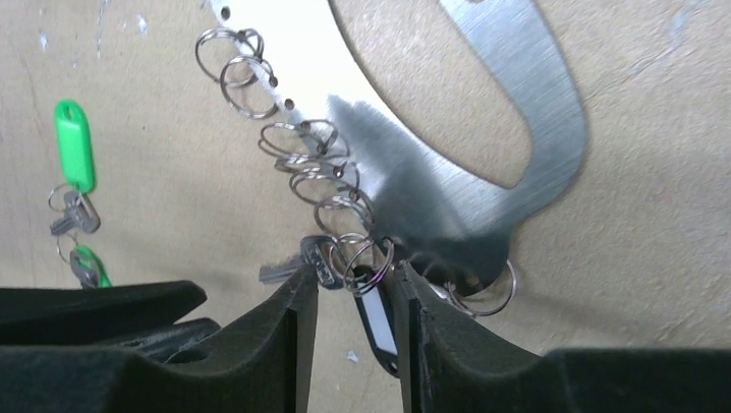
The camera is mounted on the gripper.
The segment joining the spot at [668, 218] and the black tag at [375, 328] has a length of 10.7cm.
The camera sees the spot at [73, 230] at a depth of 25.5cm.
The picture puts the black tag at [375, 328] at a depth of 17.6cm.
The spot at [469, 165] has a depth from the camera of 14.2cm.
The spot at [693, 100] has a depth from the camera of 11.1cm.
